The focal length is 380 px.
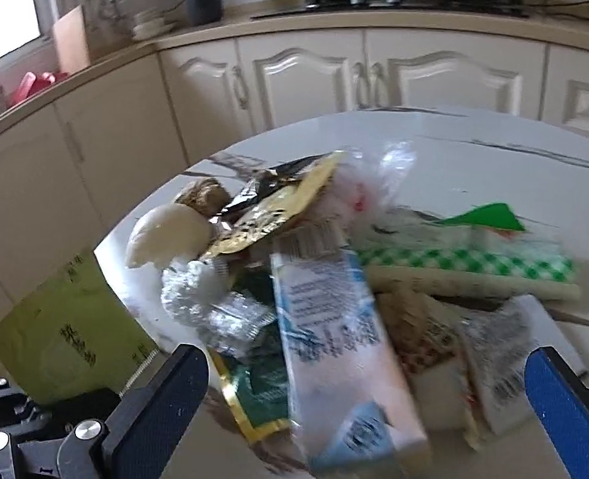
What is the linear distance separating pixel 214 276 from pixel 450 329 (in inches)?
5.09

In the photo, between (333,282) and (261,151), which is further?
(261,151)

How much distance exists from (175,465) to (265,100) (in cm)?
103.2

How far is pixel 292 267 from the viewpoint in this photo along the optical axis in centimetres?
17.7

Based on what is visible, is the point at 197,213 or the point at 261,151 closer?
the point at 197,213

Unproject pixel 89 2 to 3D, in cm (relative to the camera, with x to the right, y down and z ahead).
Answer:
(-101.9, -107.9, 133.0)

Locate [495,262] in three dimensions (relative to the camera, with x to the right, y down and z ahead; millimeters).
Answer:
(112, 13, 192)

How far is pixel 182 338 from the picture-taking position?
0.221 m

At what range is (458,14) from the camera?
62.1 centimetres

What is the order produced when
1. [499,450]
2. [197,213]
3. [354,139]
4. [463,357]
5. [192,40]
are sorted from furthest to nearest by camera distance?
[192,40] > [354,139] > [197,213] > [463,357] > [499,450]

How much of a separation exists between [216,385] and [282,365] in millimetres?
42

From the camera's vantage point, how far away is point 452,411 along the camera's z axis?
15.0 centimetres

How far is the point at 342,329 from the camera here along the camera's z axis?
0.142 metres

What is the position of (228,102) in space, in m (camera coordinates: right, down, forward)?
(-0.220, -0.431, 1.144)

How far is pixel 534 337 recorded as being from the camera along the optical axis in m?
0.159

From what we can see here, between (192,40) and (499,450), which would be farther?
(192,40)

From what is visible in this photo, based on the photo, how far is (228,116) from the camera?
1180 mm

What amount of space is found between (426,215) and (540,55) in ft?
1.935

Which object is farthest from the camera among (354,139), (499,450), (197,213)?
(354,139)

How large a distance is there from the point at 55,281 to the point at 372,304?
0.165 meters

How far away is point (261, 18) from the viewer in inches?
37.78

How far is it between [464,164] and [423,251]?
14.9 centimetres

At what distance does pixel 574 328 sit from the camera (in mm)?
163
